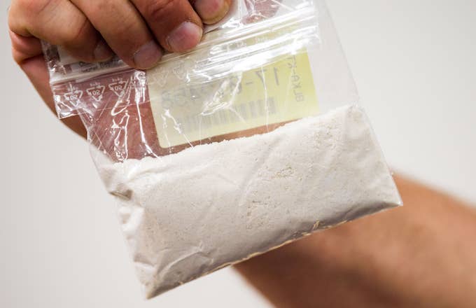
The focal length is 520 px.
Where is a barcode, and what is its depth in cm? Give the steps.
Location: (227, 116)
Opposite edges: (176, 127), (276, 106)
Size in the image = sqrt((276 - 176)^2 + (127 - 106)^2) = 102 px
Physical size: about 4.3 cm
Depth = focal length * physical size / size in the image = 520 * 4.3 / 102 = 21.9 cm
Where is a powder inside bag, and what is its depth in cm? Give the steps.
Location: (246, 194)
Opposite edges: (124, 232), (383, 156)
Size in the image = sqrt((383 - 124)^2 + (232 - 156)^2) = 270 px
Physical size: about 10.8 cm
Depth = focal length * physical size / size in the image = 520 * 10.8 / 270 = 20.8 cm
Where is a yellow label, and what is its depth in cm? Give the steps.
Location: (229, 99)
Opposite edges: (152, 110), (313, 87)
Size in the image = sqrt((313 - 152)^2 + (110 - 87)^2) = 163 px
Physical size: about 6.8 cm
Depth = focal length * physical size / size in the image = 520 * 6.8 / 163 = 21.7 cm
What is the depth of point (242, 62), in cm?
22.1
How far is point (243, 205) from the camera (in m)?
0.206
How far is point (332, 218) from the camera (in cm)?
21.0
